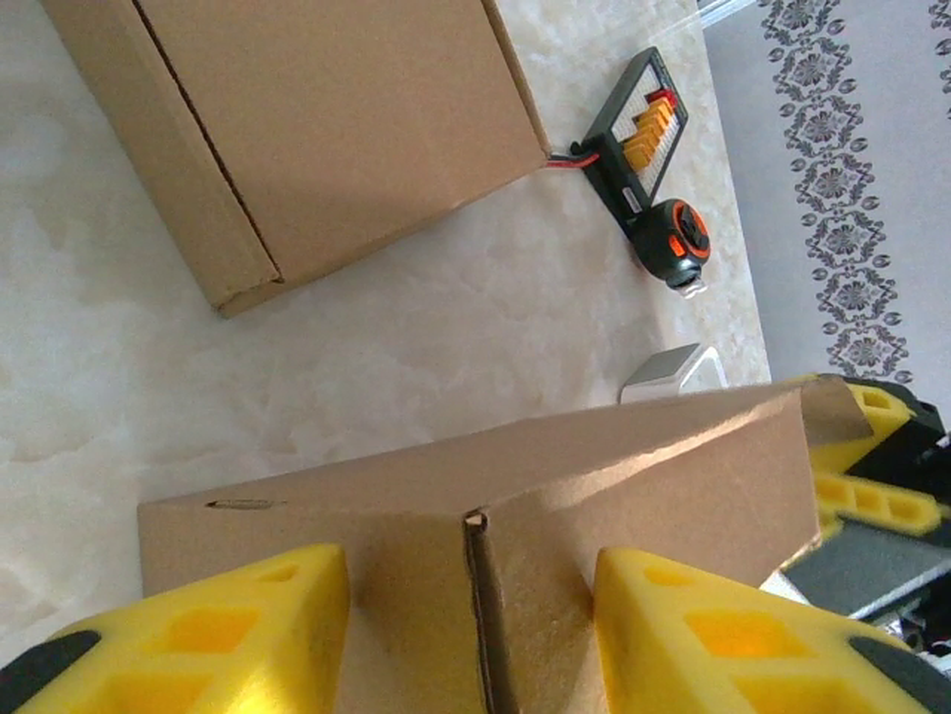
Which side would I find the tape measure located at (676,243) on relative to my fingers, left or right? Use a full sentence. The tape measure located at (676,243) is positioned to the gripper's right.
Quick one: depth of the tape measure located at (676,243)? Use a full sentence. The depth at the tape measure located at (676,243) is 39.7 cm.
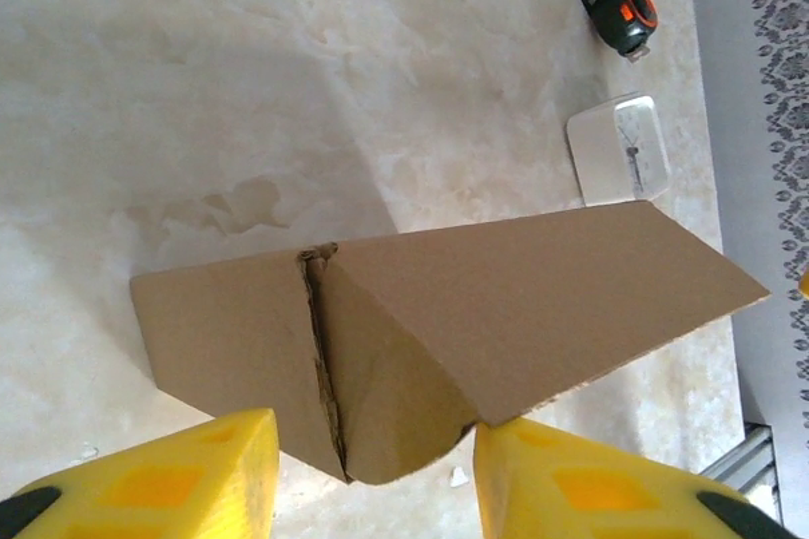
Which side would I find the box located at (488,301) on relative to my fingers, left or right? Tell me briefly. The box is positioned to the gripper's right.
Quick one: depth of the box? Tell me briefly. The depth at the box is 11.9 cm.
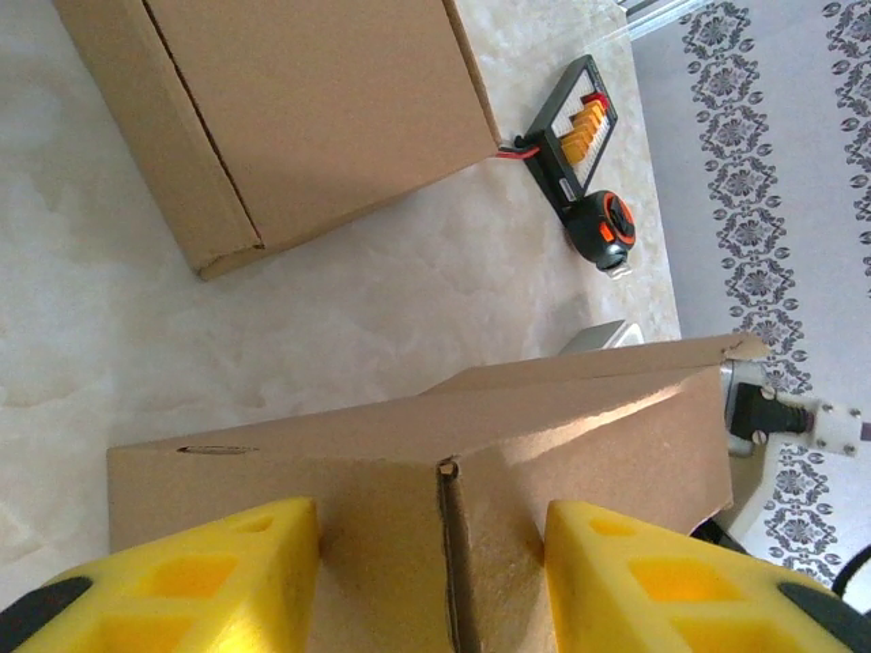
Which side would I find the tape measure located at (609,225) on relative to my fingers, left or right? Use a full sentence. The tape measure located at (609,225) is positioned to the gripper's right.
Quick one: depth of the tape measure located at (609,225)? Use a full sentence. The depth at the tape measure located at (609,225) is 40.6 cm.
